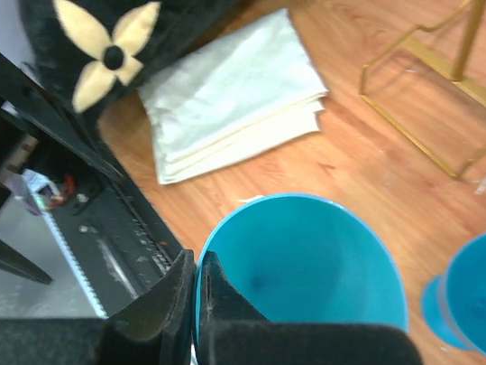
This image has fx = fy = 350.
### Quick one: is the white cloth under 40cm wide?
yes

